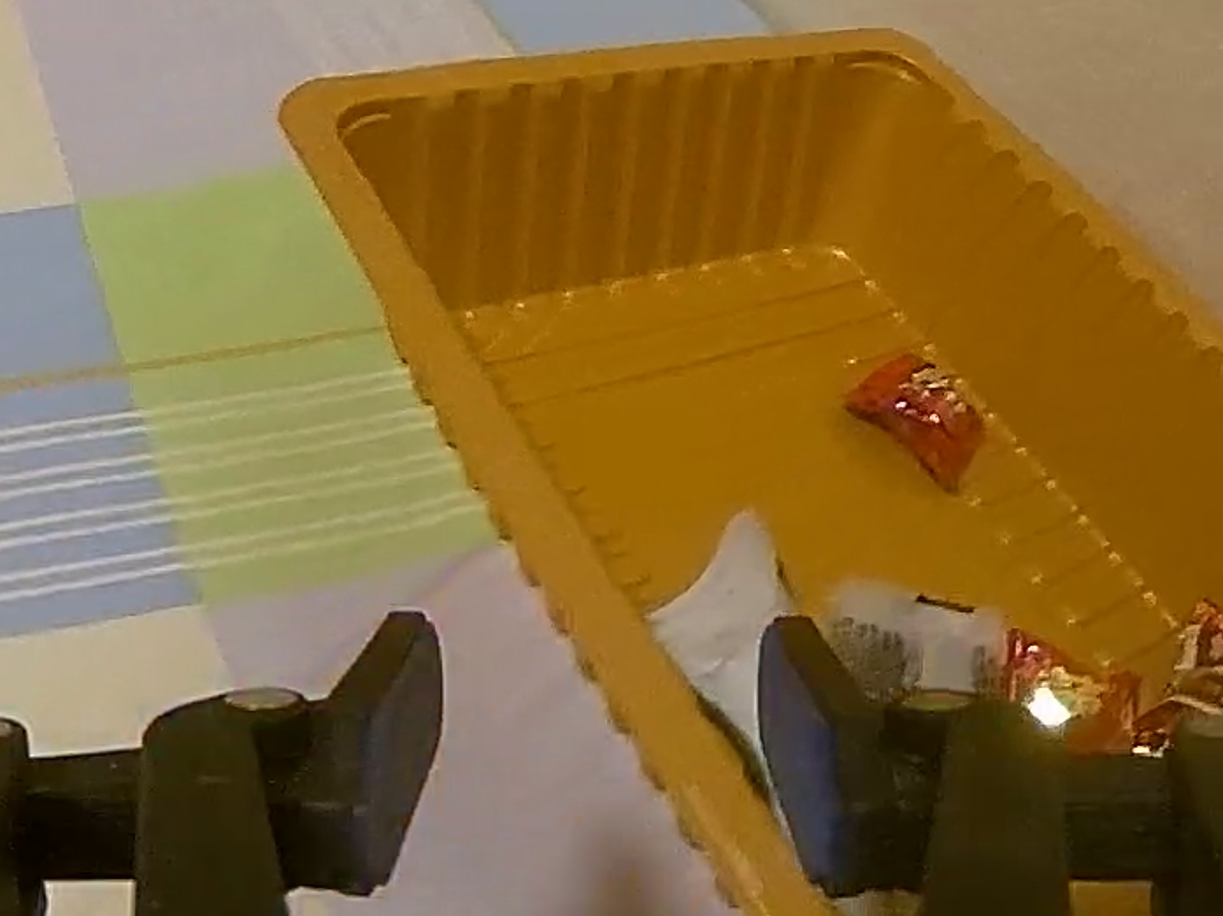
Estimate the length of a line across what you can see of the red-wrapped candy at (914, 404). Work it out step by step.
Actual size ≈ 3.7 cm
Edge pixels: (872, 370), (974, 453)
Size in pixels = √((974 − 872)² + (453 − 370)²) = 132 px
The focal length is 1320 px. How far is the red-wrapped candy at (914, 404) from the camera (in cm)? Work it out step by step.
Distance from the camera = focal length × actual size ÷ size in pixels = 1320 × 3.7 ÷ 132 = 37.0 cm
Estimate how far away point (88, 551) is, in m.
0.279
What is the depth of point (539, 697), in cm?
27.9
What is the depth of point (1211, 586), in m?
0.323
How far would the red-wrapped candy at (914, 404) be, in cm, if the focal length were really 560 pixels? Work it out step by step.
Distance from the camera = focal length × actual size ÷ size in pixels = 560 × 3.7 ÷ 132 = 15.7 cm
